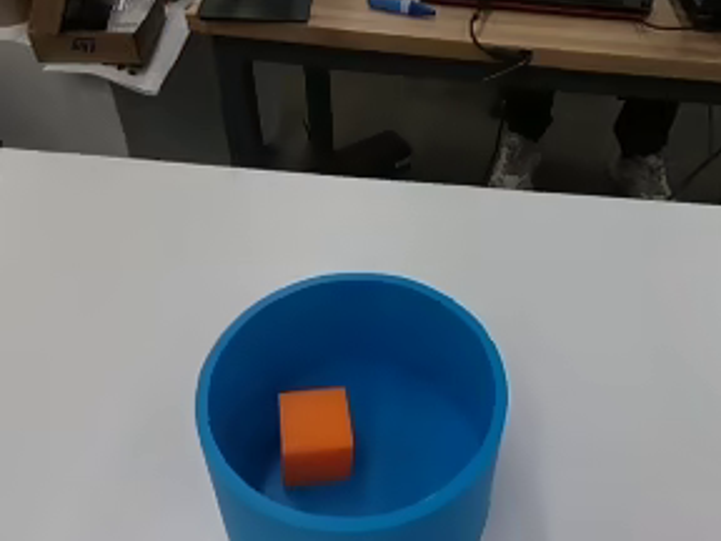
Report the depth value at the orange cube located at <314, 434>. In meters, please. Answer: 0.455
open gripper how much for the orange cube located at <314, 434>? In meters, please. Answer: 0.043
